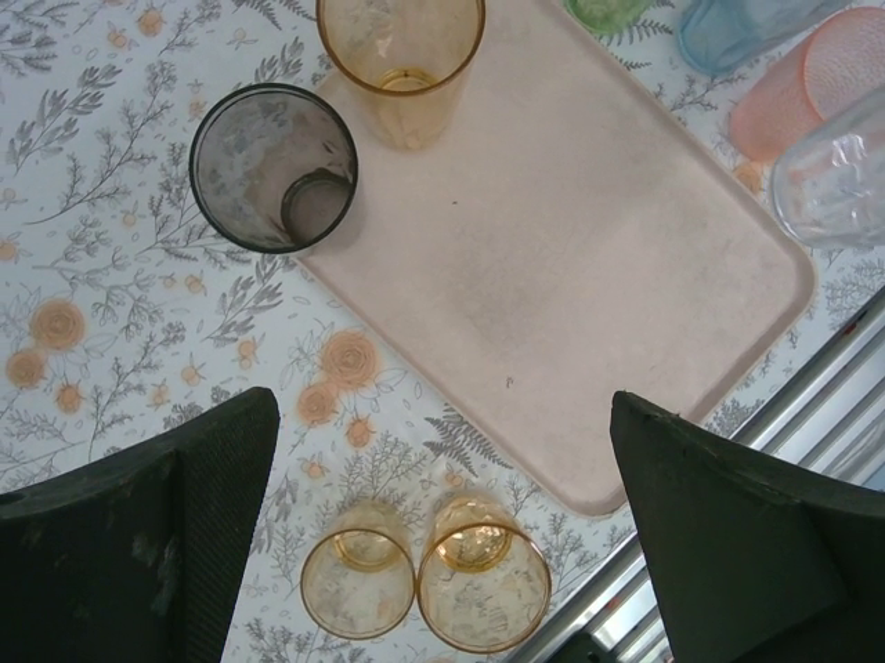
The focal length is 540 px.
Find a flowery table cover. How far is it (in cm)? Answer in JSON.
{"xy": [140, 318], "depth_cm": 40.6}
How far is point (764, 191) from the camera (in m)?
0.417
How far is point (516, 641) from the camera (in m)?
0.330
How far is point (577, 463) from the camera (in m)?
0.418
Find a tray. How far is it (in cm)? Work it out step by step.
Pixel: (557, 258)
Edge pixels: (408, 359), (657, 104)
Apparent size = √((657 − 408)² + (359 − 104)²) = 356 px
Physical size ≈ 27.0 cm
Distance from the camera = focal length × physical size / apparent size = 540 × 27.0 / 356 = 41.0 cm
